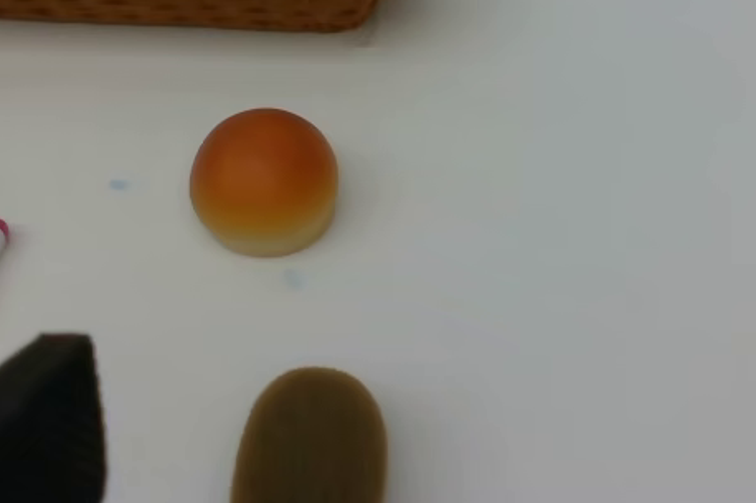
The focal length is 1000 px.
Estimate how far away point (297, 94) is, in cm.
51.8
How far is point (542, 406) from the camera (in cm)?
40.8
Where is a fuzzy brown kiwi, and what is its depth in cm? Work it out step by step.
Location: (312, 451)
Endpoints: (241, 440), (385, 440)
Size in the image = 385 - 241 = 144 px
Physical size ≈ 5.0 cm
Depth = focal length × physical size / size in the image = 1000 × 5.0 / 144 = 34.7 cm
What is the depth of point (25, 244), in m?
0.449
